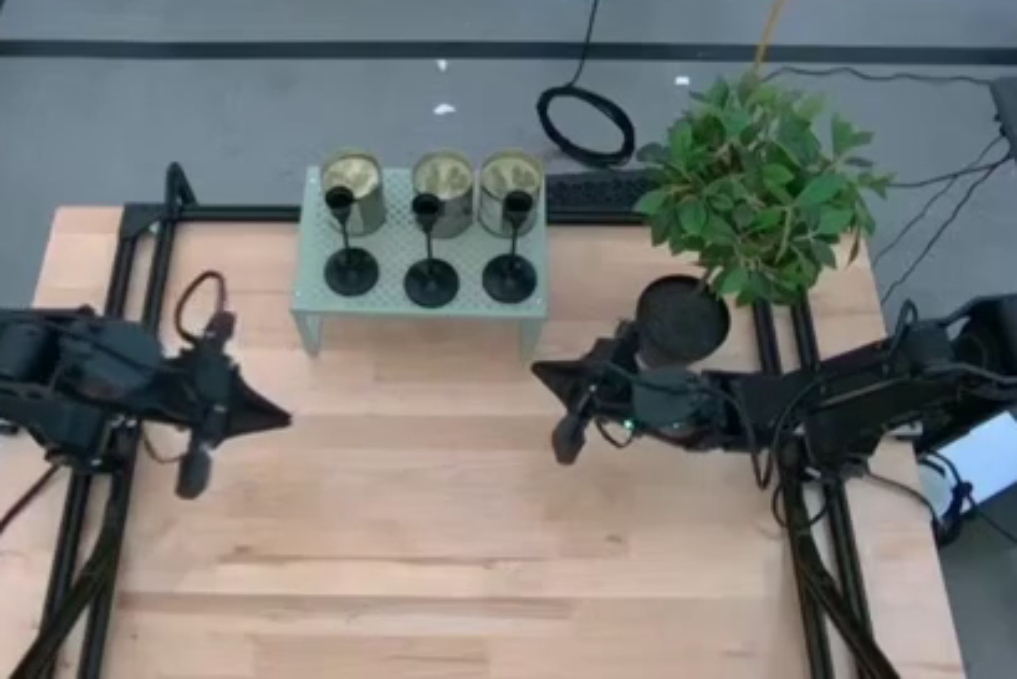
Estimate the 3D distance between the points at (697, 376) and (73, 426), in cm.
68.1
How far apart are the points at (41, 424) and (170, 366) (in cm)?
25.9
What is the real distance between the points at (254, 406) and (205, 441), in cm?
6.2
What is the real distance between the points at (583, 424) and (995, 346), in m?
0.379
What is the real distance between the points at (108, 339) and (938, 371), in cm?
70.3
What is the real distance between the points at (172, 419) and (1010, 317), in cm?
75.7
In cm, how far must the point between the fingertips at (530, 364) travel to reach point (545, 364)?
2.1
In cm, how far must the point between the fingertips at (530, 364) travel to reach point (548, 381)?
3.3
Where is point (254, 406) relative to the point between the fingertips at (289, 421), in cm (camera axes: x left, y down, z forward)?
3.2, -1.7, -1.6
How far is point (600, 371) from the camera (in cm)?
81.0
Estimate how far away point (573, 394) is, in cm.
87.6
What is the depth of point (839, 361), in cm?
75.0
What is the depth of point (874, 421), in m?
0.846
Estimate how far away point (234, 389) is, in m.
0.763
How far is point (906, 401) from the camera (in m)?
0.805
